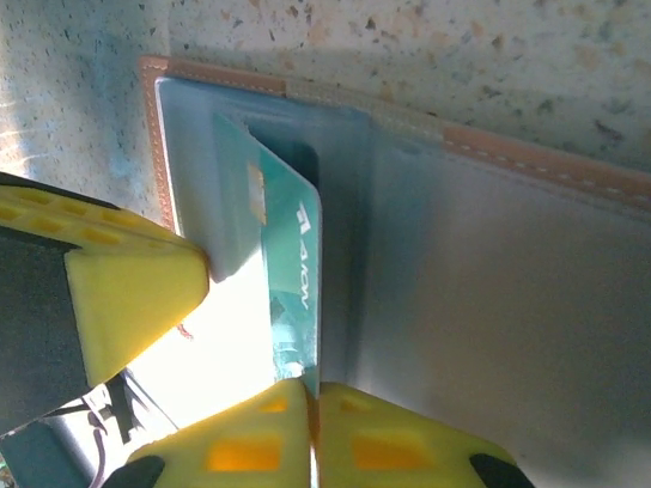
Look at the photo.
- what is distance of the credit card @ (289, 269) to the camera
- 9.6 centimeters.
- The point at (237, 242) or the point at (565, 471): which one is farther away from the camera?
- The point at (237, 242).
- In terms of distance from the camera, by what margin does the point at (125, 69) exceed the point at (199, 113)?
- 3.9 centimeters.
